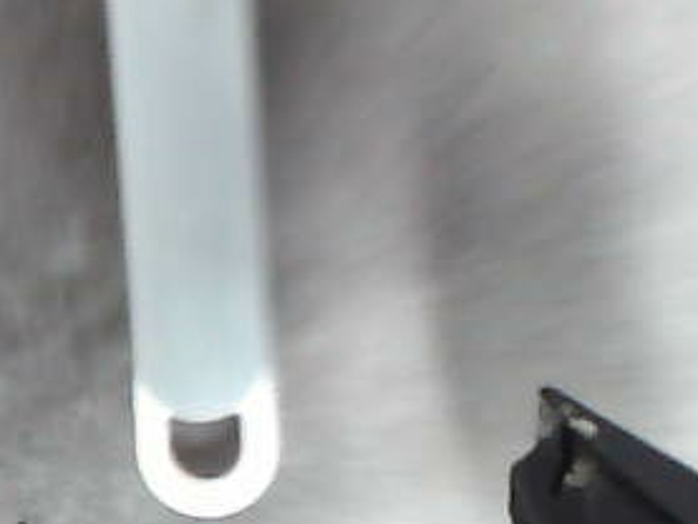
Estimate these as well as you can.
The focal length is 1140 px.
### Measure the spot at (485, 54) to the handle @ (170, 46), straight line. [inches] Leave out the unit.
1.9

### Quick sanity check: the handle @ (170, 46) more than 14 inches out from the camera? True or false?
false

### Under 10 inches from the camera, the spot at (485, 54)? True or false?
true

